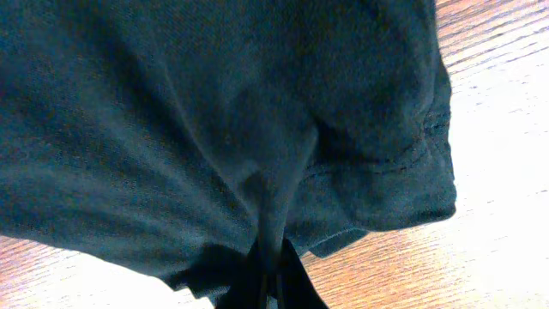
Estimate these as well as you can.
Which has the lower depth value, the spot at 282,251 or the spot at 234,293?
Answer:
the spot at 234,293
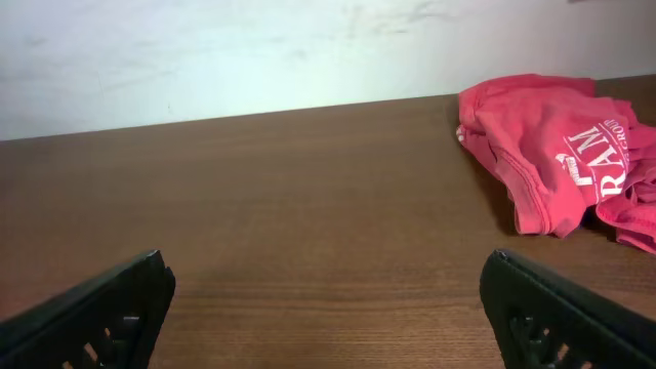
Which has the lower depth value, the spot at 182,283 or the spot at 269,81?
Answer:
the spot at 182,283
